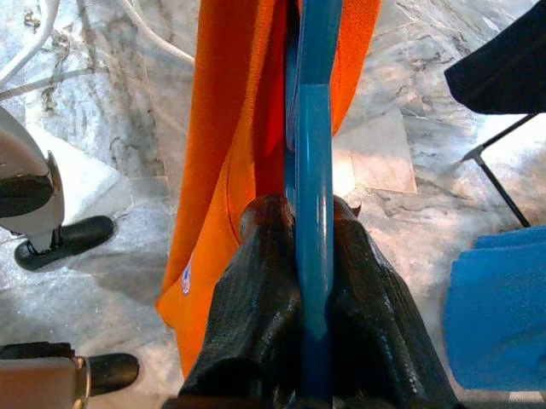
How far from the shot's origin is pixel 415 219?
983 mm

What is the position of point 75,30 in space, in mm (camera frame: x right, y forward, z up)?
(-573, 1001, 496)

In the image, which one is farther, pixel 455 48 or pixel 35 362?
pixel 455 48

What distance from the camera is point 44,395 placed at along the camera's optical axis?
324 mm

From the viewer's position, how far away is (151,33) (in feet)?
2.941

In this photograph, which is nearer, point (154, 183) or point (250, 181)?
point (250, 181)

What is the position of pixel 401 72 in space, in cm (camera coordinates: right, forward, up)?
(46.4, 125.0, 46.8)

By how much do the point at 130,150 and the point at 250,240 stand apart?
2.895 ft

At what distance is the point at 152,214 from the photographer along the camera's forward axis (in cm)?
80.6

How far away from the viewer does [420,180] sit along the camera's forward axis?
1049mm

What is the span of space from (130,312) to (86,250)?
0.165 m

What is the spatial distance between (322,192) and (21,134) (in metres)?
0.439

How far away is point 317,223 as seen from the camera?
2.57 inches

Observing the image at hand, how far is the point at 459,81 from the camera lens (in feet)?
1.984

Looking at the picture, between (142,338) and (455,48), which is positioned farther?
(455,48)

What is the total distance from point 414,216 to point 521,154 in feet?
1.808

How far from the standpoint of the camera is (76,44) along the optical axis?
97.9 centimetres

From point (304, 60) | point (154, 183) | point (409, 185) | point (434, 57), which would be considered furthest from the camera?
point (434, 57)

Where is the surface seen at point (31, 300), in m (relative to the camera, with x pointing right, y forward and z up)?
(-0.472, 0.675, -0.194)

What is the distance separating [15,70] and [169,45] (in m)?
0.368

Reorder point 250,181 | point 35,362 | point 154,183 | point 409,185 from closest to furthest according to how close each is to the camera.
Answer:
point 250,181, point 35,362, point 154,183, point 409,185

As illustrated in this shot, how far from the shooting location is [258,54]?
10.4 cm
